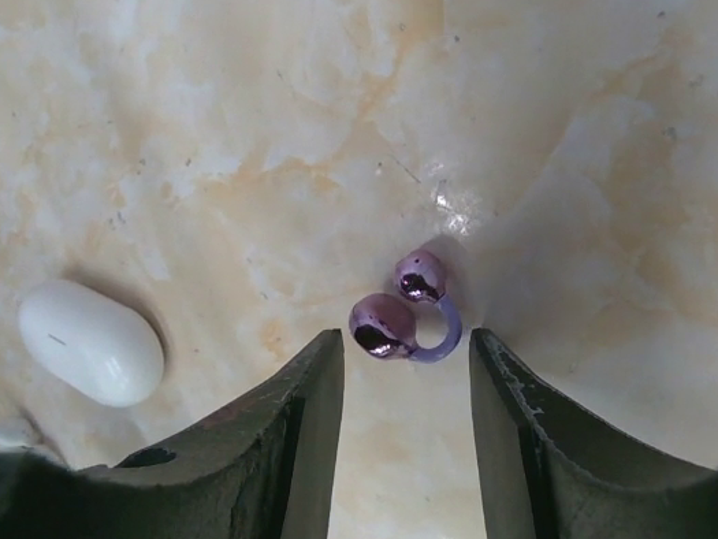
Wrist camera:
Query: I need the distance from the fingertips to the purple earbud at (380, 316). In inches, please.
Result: 0.5 inches
